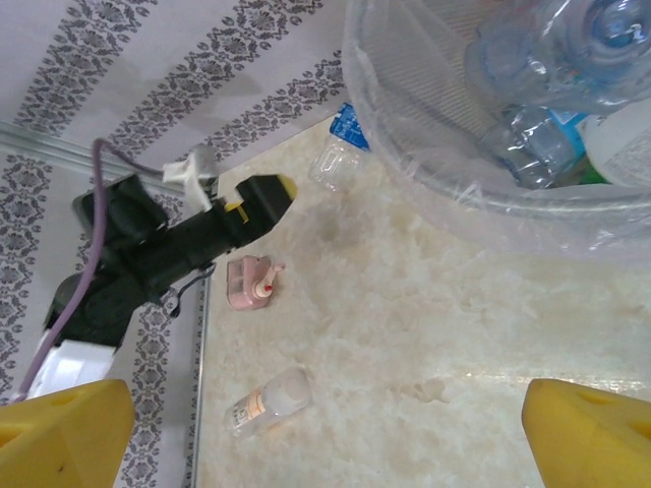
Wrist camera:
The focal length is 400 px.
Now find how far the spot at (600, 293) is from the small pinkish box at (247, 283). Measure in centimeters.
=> 48.8 cm
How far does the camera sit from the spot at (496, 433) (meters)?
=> 0.404 m
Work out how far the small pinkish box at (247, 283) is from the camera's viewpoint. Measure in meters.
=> 0.667 m
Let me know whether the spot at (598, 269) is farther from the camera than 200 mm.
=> Yes
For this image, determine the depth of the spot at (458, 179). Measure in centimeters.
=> 16.9 cm
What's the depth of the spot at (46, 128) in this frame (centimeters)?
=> 71.0 cm
